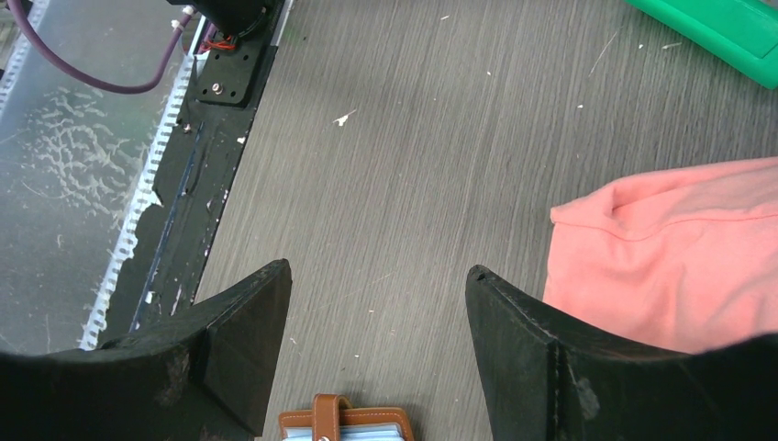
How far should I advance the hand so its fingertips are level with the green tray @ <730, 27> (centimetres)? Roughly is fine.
15 centimetres more.
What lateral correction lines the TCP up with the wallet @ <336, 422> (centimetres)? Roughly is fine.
3 centimetres left.
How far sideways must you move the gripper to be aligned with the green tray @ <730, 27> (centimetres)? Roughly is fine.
20 centimetres right.
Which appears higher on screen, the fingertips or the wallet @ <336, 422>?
The fingertips are higher in the 2D image.
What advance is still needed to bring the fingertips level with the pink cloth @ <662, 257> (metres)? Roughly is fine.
Around 0.04 metres forward.
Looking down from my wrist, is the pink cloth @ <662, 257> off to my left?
nope
